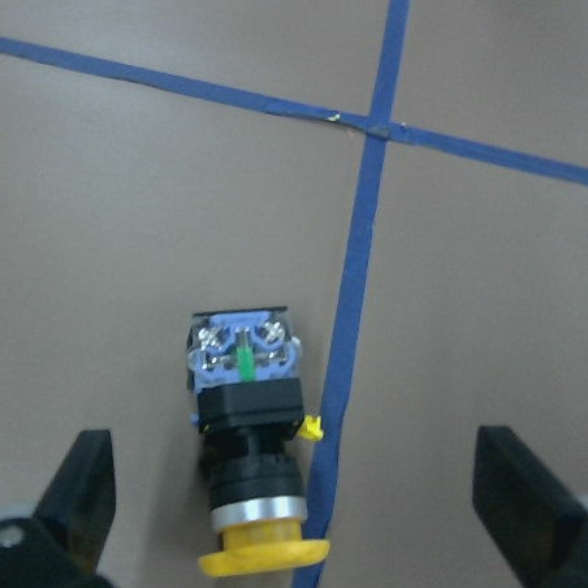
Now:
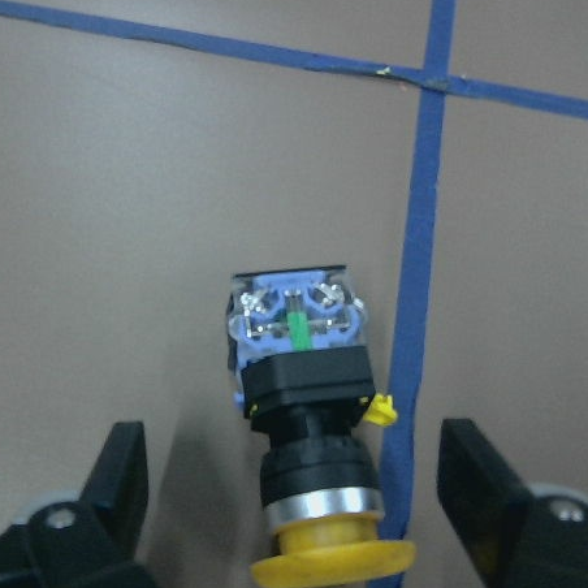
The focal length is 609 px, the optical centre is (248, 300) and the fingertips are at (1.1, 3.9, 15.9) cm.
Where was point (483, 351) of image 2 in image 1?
[401, 376]
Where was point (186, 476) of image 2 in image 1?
[148, 480]
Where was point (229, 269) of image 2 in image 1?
[191, 302]
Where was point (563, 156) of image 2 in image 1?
[484, 202]
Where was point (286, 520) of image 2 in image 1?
[227, 522]
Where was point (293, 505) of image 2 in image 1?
[233, 510]
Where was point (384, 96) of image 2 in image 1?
[333, 141]
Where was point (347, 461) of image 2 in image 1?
[279, 474]
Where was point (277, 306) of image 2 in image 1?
[229, 341]
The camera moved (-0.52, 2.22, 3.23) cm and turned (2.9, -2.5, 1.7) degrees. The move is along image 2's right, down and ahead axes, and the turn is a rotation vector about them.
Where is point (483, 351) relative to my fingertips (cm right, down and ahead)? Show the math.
Match in image 1: (401, 376)
Lens distortion: small
With the camera's turn undone = (401, 376) rotated by (-2.9, 2.5, -1.7) degrees = (434, 404)
Disparity in y = 404 - 351 = 53 px
Pixels from centre = 404 - 300 = 104 px
Depth = (focal length · move down - pixels from centre · move ahead) / disparity = (609 · 2.22 - 104 · 3.23) / 53 = (1351.98 - 335.92) / 53 = 1016.06 / 53 = 19.2 cm
Right of the camera = (x - centre x) · depth / focal length = (483 - 248) · 19.2 / 609 = 7.4 cm
Down from the camera = (y - centre y) · depth / focal length = (351 - 300) · 19.2 / 609 = 1.6 cm
Offset = (right, down, depth) - fingertips = (7.4, 1.6, 19.2) - (1.1, 3.9, 15.9) = (6.3, -2.3, 3.3) cm
Between the fingers? no
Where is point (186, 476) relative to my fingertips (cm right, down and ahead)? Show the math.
Match in image 1: (148, 480)
Lens distortion: small
With the camera's turn undone = (148, 480) rotated by (-2.9, 2.5, -1.7) degrees = (180, 515)
Disparity in y = 515 - 476 = 39 px
Pixels from centre = 515 - 300 = 215 px
Depth = (focal length · move down - pixels from centre · move ahead) / disparity = (609 · 2.22 - 215 · 3.23) / 39 = (1351.98 - 694.45) / 39 = 657.53 / 39 = 16.9 cm
Right of the camera = (x - centre x) · depth / focal length = (186 - 248) · 16.9 / 609 = -1.7 cm
Down from the camera = (y - centre y) · depth / focal length = (476 - 300) · 16.9 / 609 = 4.9 cm
Offset = (right, down, depth) - fingertips = (-1.7, 4.9, 16.9) - (1.1, 3.9, 15.9) = (-2.8, 1.0, 1.0) cm
Between the fingers? maybe
